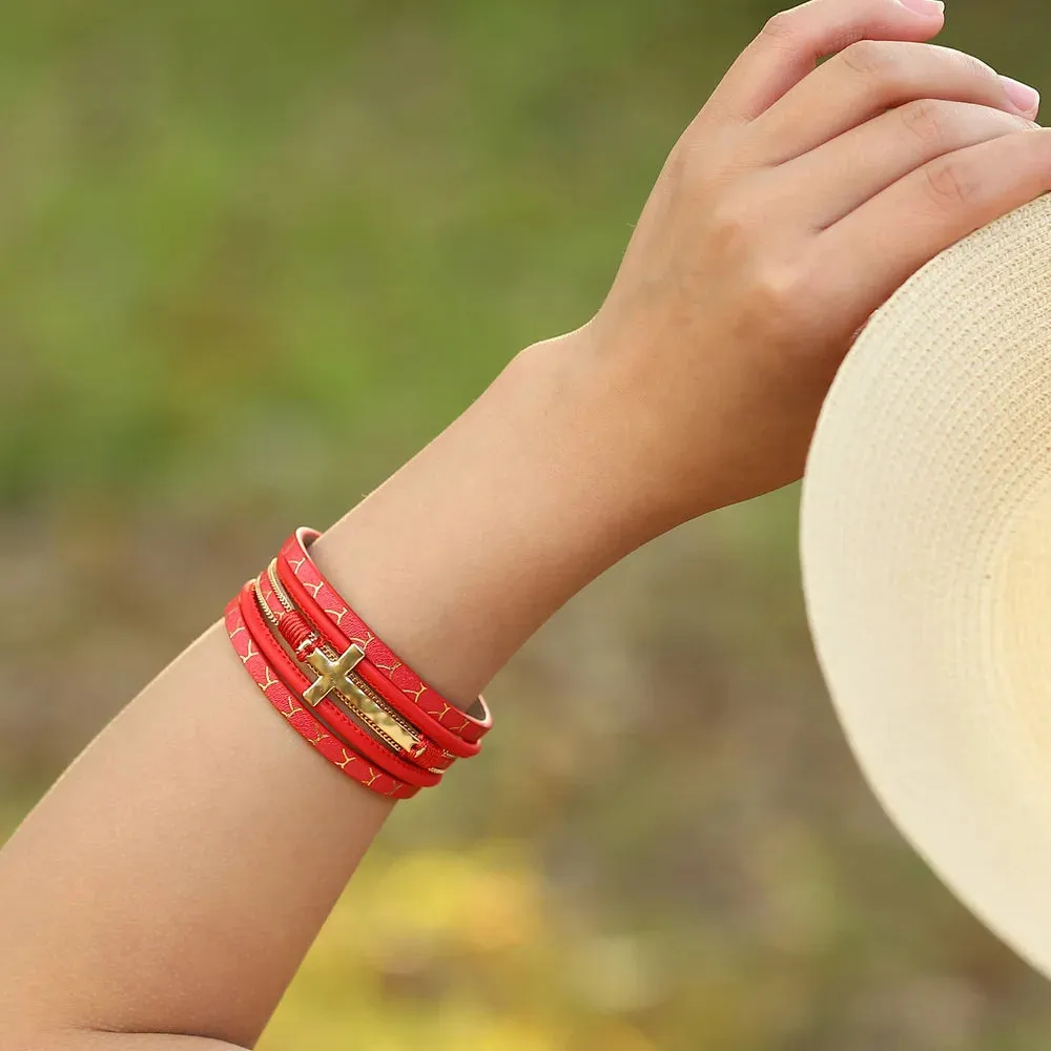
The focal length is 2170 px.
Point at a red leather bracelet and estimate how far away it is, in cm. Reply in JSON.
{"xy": [368, 641], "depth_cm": 49.7}
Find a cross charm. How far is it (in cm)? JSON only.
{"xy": [332, 674], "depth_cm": 49.6}
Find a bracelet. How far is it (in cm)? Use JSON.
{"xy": [344, 680], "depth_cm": 49.6}
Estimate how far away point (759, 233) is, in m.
0.46
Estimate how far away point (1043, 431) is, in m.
0.43
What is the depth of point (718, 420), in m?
0.47
